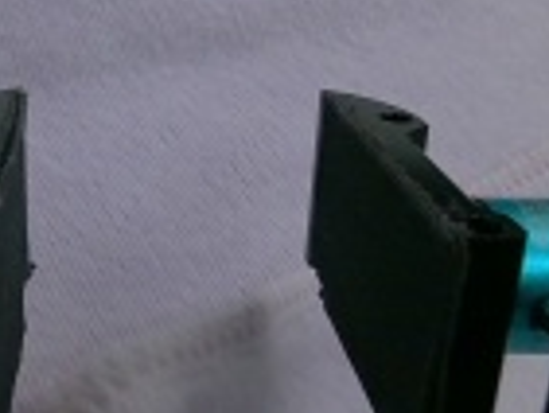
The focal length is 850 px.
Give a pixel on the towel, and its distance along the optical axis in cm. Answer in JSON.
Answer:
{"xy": [356, 5], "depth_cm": 19.0}

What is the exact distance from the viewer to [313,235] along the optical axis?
0.116 metres

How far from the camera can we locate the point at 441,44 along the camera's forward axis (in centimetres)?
19.7

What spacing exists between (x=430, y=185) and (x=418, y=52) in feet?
0.366

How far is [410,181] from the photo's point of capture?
0.287 feet

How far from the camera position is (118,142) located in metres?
0.142

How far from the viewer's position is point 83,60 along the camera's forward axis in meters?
0.151

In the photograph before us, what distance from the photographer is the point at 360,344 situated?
9.7 centimetres

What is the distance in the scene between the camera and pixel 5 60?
0.461ft

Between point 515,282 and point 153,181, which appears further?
point 153,181

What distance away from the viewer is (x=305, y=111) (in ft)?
0.559

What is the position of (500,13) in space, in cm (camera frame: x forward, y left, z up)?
(21.1, -5.2, 4.6)

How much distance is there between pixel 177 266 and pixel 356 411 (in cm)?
3.2

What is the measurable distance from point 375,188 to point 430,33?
0.112 m

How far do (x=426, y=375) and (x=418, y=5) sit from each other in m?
0.133

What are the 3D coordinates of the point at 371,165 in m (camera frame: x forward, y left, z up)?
(0.095, -0.010, 0.005)
